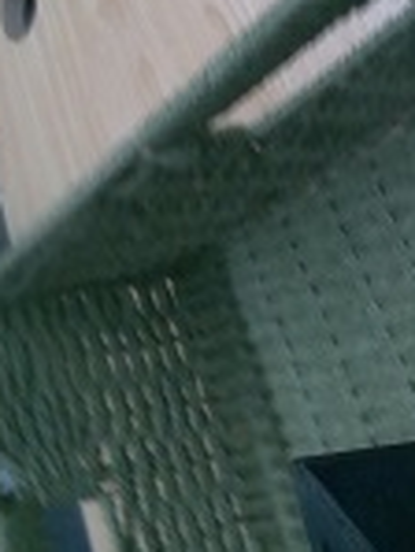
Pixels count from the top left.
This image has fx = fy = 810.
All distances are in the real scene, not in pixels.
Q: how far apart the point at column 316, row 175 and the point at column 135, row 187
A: 3.7 inches
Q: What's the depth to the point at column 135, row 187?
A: 10.5 inches
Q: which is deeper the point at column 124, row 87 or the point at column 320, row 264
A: the point at column 124, row 87
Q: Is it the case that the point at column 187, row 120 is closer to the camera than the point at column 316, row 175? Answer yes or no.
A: yes
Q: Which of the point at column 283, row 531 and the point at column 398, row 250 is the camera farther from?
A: the point at column 283, row 531
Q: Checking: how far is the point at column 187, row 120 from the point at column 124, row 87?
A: 8.8 inches
